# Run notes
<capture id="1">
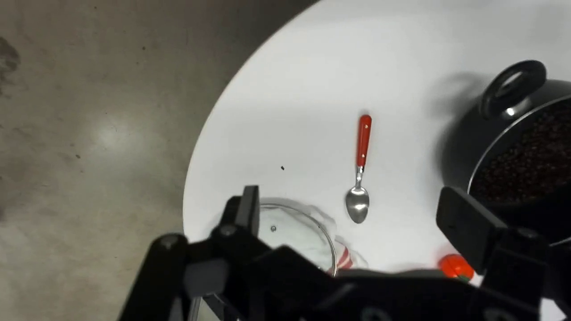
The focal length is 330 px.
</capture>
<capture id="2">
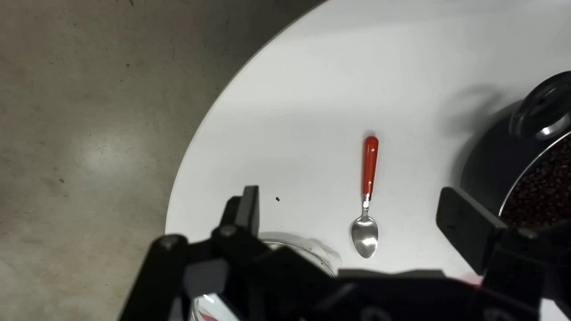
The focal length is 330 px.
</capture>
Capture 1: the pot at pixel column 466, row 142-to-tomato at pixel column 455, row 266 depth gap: 5.7 in
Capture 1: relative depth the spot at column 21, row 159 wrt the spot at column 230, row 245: 46.6 in
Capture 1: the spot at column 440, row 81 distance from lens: 19.0 in
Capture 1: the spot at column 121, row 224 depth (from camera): 57.5 in
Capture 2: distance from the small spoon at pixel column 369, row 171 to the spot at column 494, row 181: 5.8 in
